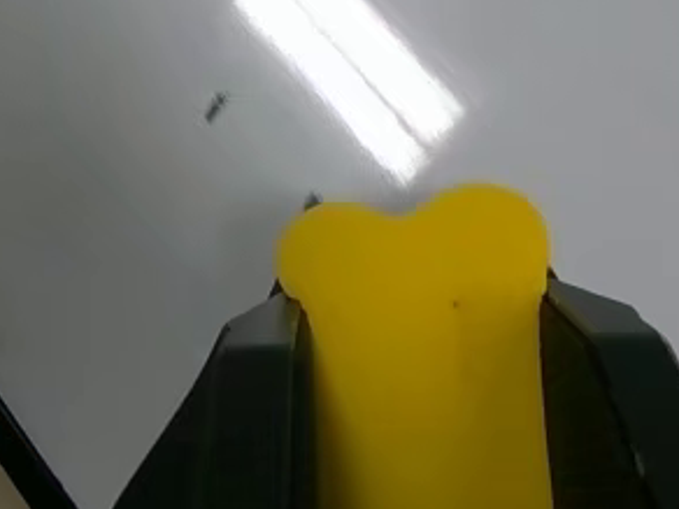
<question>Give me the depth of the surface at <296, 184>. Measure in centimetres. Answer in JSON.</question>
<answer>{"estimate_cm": 13.0}</answer>
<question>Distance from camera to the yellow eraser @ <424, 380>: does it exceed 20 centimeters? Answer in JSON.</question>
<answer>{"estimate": false}</answer>
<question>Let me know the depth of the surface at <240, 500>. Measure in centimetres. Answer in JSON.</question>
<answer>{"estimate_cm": 6.7}</answer>
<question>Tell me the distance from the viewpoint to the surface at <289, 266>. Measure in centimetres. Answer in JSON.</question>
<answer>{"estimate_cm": 9.7}</answer>
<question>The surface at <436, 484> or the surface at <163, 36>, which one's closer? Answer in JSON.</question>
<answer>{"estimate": "surface at <436, 484>"}</answer>
